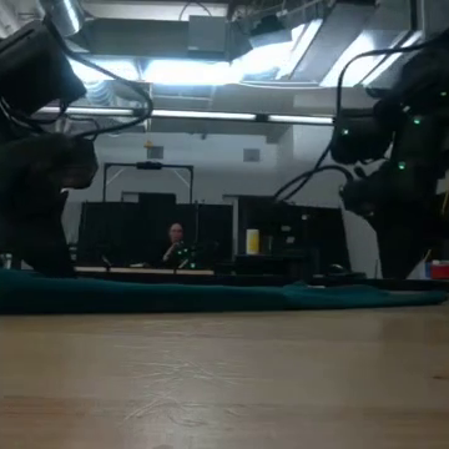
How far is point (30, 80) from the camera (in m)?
0.35
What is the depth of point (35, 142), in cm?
28.8
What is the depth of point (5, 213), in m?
0.36
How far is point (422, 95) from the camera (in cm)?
49.5
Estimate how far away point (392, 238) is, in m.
0.49
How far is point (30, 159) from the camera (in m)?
0.28
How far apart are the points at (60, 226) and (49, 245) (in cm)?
1.8
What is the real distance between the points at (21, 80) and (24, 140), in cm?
9.5
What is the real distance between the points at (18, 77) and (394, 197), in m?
0.39
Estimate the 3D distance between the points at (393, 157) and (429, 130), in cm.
4.9
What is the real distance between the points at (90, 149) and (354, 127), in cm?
35.4
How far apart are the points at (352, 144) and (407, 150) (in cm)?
6.9
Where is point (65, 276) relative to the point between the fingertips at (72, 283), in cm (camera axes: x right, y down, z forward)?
-0.5, -0.7, -0.6
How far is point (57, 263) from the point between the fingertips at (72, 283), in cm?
2.3
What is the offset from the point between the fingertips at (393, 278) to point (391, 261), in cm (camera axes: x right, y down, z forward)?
-1.0, -2.3, -1.4
